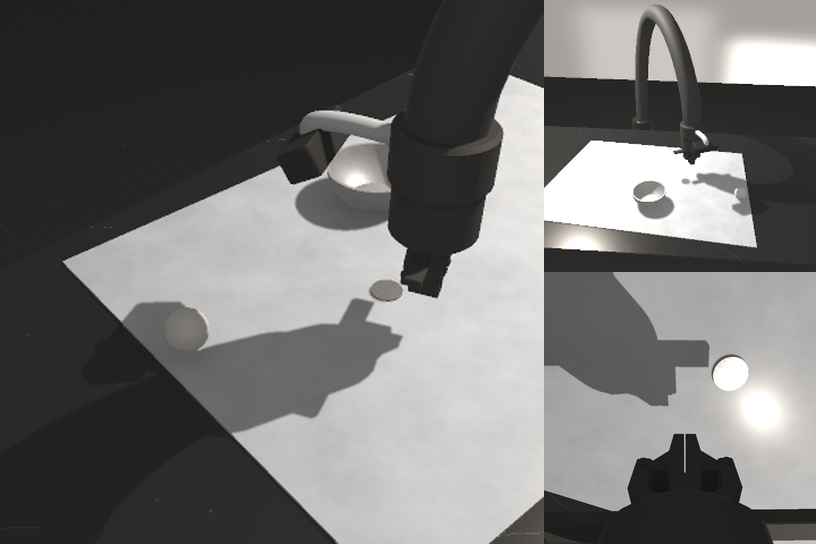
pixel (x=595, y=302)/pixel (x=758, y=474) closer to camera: pixel (x=595, y=302)
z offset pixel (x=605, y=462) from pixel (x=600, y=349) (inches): 2.0
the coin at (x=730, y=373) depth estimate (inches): 5.2
